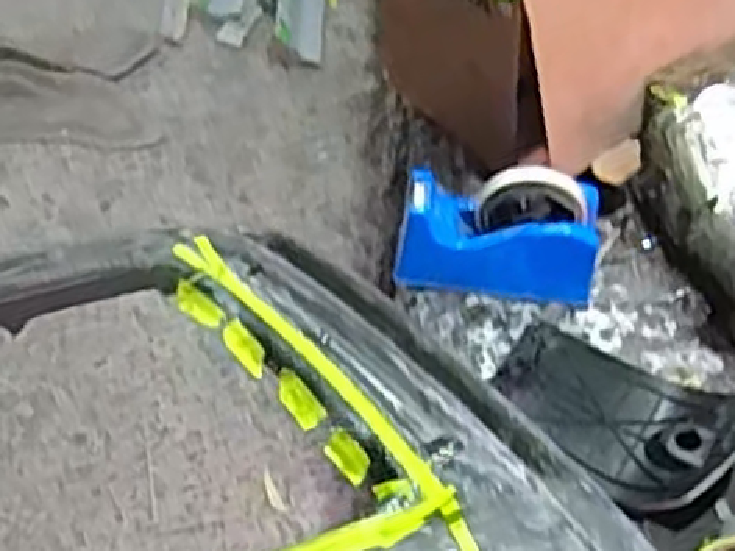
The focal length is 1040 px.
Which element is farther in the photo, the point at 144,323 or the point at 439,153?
the point at 144,323

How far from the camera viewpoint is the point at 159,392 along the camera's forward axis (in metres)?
1.699

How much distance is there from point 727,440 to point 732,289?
14.8cm

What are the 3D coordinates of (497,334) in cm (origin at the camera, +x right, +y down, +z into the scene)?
(10.5, 4.9, 84.6)

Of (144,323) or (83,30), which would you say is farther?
(83,30)

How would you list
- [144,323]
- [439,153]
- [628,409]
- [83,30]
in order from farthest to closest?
[83,30], [144,323], [439,153], [628,409]

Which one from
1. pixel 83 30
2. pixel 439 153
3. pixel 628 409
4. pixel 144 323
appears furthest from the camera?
pixel 83 30

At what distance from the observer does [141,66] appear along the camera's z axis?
2.151 metres

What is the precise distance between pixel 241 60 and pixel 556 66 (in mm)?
1408

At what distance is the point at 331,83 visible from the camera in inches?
83.91

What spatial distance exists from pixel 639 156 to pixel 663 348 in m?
0.169

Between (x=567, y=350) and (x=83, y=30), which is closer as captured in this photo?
(x=567, y=350)

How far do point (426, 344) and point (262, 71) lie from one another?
4.802ft

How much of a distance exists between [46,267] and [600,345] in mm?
439

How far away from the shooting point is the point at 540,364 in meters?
0.815

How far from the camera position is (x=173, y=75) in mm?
2151

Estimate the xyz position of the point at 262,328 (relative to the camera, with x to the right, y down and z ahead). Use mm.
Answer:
(-71, 37, 705)

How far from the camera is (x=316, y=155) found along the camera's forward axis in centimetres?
200.5

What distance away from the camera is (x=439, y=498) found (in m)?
0.590

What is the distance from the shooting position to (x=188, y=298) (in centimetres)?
73.9

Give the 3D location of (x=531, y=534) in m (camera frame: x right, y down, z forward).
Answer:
(0.093, 0.147, 0.582)

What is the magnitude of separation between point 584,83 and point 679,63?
0.088 metres

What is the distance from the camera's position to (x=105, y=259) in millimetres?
764
